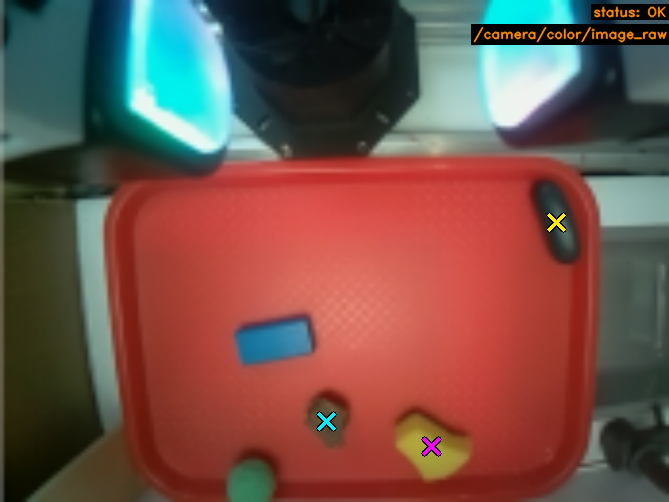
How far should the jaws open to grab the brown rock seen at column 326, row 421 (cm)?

3.4 centimetres

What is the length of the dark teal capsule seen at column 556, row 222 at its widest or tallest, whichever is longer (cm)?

7.1 centimetres

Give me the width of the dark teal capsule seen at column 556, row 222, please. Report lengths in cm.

2.5 centimetres

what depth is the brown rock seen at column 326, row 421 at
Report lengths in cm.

28.1 centimetres

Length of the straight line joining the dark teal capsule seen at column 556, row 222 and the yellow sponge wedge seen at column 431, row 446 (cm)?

21.0 centimetres

